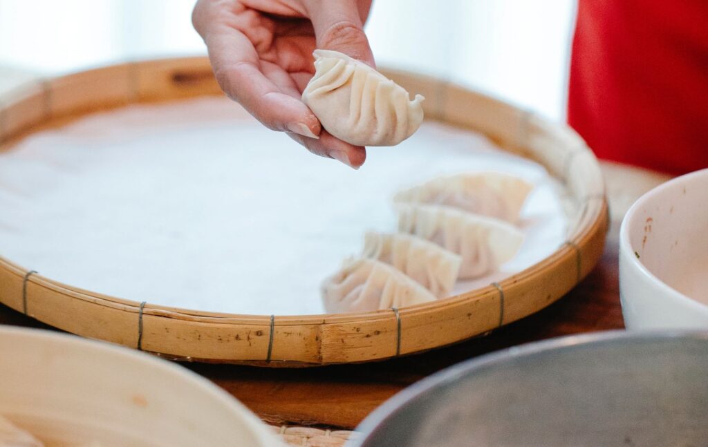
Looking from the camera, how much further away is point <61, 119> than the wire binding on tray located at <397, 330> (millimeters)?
That's about 314mm.

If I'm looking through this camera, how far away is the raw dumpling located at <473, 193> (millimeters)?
About 748mm from the camera.

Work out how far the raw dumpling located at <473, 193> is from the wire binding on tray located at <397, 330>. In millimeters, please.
Somewhere around 229mm.

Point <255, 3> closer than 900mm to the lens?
Yes

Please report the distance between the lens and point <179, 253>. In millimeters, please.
About 684mm.

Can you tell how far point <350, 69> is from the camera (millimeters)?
Depth: 600mm.

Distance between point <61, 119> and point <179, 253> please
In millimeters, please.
Around 224mm.

